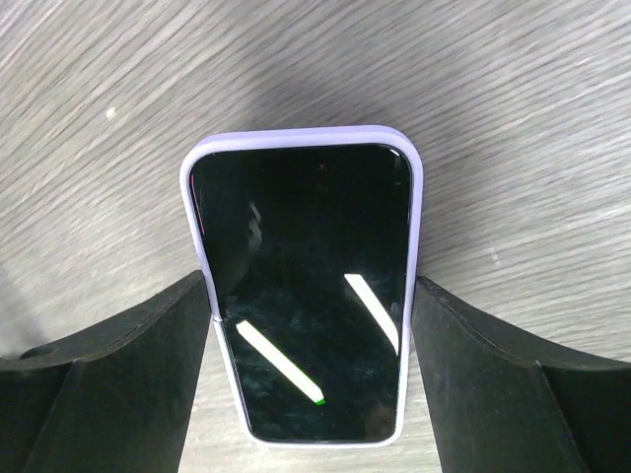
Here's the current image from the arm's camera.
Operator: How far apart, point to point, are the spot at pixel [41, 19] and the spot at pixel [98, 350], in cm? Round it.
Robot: 14 cm
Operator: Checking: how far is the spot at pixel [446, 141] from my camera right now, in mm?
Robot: 126 mm
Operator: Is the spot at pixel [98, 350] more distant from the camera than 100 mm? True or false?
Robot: False
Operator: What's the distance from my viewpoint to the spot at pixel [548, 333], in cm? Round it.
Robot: 15 cm
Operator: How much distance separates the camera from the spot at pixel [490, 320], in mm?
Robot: 95 mm
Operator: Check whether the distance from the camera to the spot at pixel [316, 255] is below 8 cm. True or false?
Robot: False
